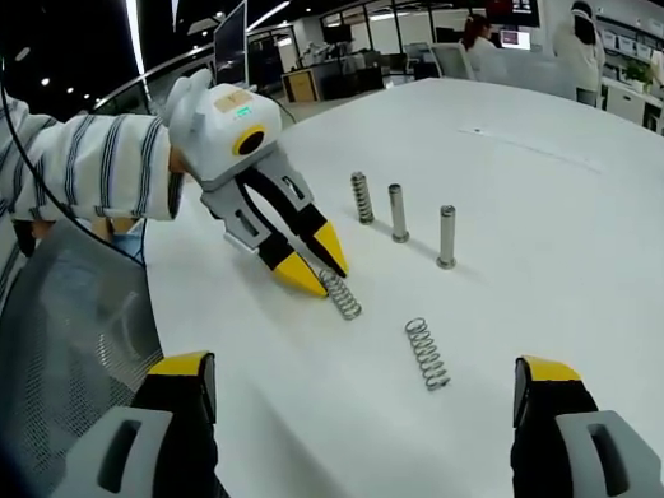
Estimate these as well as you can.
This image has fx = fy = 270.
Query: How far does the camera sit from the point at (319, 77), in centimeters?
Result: 410.3 cm.
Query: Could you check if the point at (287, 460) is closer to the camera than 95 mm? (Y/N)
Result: N.
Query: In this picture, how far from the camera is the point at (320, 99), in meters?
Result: 4.285 m.
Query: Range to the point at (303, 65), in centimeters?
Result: 437.8 cm.
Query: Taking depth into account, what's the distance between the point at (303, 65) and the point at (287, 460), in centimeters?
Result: 565.9 cm.
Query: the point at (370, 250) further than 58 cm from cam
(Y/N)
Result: N.
